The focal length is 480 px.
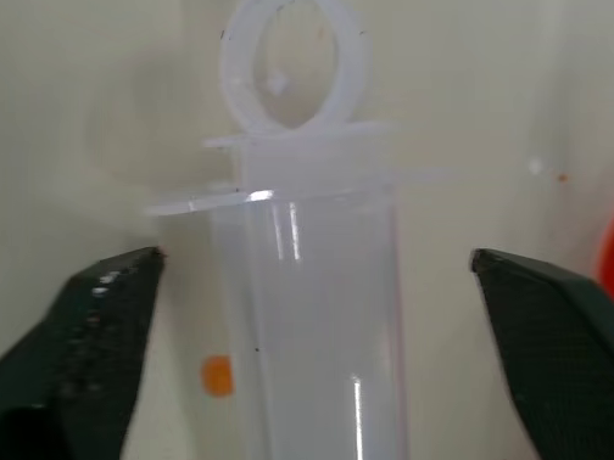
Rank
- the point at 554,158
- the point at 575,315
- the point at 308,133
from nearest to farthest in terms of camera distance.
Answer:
the point at 575,315
the point at 308,133
the point at 554,158

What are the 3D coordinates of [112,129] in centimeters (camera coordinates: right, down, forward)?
(-3.9, -2.0, 9.4)

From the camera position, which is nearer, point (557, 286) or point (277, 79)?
point (557, 286)

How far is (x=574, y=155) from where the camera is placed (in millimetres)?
158

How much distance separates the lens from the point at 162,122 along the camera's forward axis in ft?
0.320

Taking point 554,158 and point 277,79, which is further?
point 554,158

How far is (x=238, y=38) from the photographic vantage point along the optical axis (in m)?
0.100

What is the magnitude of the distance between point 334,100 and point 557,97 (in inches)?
3.43

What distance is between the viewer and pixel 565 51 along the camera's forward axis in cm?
15.2

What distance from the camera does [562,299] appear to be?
0.074m

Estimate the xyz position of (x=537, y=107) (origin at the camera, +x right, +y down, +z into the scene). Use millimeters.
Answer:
(69, -37, 148)

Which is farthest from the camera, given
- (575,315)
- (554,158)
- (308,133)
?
(554,158)

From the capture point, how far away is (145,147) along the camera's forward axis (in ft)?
0.318

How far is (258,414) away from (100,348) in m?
0.043

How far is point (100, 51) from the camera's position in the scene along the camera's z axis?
0.298 feet

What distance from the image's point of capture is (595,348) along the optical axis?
66 mm

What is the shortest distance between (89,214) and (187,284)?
0.96 inches

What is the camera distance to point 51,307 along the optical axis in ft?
0.220

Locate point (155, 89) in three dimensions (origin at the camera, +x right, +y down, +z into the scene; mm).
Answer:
(-31, -29, 96)

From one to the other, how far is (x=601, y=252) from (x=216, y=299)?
0.462ft

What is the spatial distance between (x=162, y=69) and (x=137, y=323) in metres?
0.051
